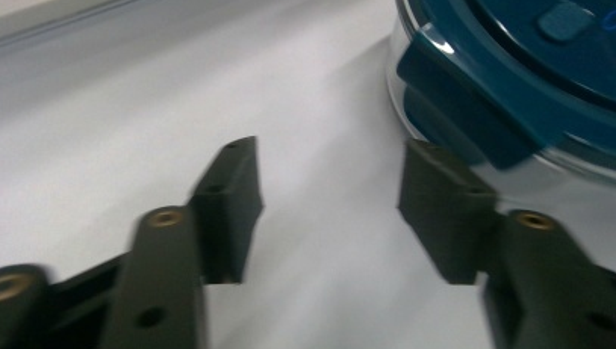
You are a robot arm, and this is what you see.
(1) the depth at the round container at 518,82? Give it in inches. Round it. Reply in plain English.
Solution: The estimated depth of the round container at 518,82 from the camera is 4 in.
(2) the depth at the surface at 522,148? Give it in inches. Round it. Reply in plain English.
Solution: The estimated depth of the surface at 522,148 from the camera is 4 in.
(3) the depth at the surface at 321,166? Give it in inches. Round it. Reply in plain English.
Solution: The estimated depth of the surface at 321,166 from the camera is 6 in.
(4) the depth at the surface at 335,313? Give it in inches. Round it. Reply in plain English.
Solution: The estimated depth of the surface at 335,313 from the camera is 5 in.
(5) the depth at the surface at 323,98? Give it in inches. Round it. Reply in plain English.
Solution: The estimated depth of the surface at 323,98 from the camera is 7 in.
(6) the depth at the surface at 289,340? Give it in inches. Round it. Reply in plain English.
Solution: The estimated depth of the surface at 289,340 from the camera is 5 in.
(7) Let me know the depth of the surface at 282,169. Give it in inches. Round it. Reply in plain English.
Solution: By my estimate, the surface at 282,169 is 6 in from the camera.
